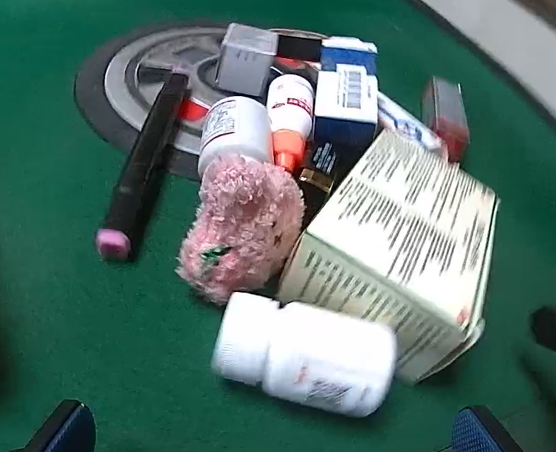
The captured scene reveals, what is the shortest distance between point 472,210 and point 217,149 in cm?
12.2

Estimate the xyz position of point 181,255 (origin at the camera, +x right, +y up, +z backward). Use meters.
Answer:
(-0.037, -0.011, -0.165)

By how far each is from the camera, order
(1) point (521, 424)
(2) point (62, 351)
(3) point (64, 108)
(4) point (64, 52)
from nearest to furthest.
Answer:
(2) point (62, 351) → (1) point (521, 424) → (3) point (64, 108) → (4) point (64, 52)

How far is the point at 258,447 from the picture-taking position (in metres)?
0.14

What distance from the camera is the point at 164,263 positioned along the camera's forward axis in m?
0.18

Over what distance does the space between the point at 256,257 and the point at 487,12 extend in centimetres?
147.6

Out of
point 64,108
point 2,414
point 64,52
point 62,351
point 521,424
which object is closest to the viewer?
point 2,414

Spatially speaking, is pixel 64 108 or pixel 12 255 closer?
pixel 12 255

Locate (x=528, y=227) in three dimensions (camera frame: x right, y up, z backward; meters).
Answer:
(0.187, 0.005, -0.287)

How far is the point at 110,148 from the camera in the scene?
214mm

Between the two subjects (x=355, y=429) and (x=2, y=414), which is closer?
(x=2, y=414)

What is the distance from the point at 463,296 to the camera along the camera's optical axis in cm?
15.1

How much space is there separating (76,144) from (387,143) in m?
0.16

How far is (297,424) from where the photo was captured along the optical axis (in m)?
0.14

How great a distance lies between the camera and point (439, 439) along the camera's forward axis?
155 millimetres

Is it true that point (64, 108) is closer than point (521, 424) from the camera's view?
No

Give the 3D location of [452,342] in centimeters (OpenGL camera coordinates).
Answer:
(6.5, -4.1, -14.7)

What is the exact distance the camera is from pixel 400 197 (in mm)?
179

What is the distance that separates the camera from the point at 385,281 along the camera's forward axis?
148 mm

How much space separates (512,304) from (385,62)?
0.28m

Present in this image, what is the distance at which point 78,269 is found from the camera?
162 mm

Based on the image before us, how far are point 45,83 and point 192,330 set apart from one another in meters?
0.20

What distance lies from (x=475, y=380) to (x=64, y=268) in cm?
19.0
